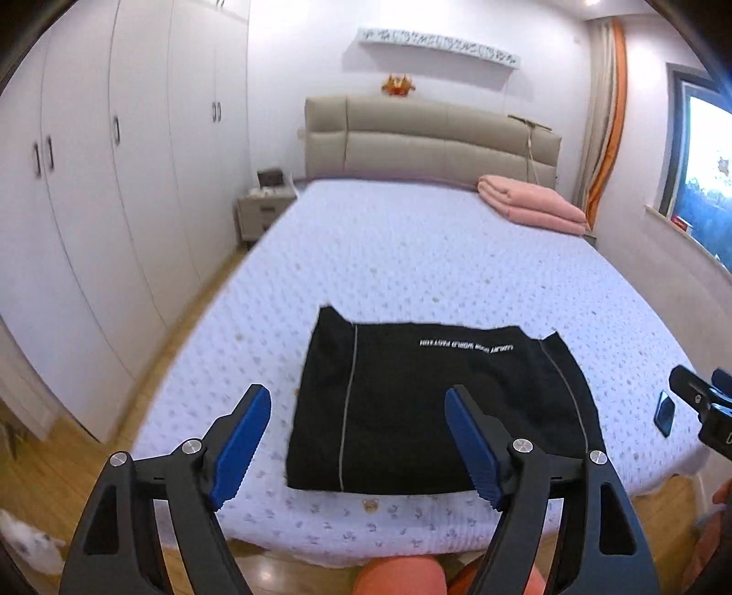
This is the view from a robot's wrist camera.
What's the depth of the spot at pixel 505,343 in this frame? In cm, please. 50.7
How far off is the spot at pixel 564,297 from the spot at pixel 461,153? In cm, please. 134.3
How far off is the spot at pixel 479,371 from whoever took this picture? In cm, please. 46.5
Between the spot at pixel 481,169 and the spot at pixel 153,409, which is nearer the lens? spot at pixel 153,409
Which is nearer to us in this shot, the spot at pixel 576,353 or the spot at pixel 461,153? spot at pixel 576,353
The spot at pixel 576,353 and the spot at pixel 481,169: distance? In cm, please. 157.8
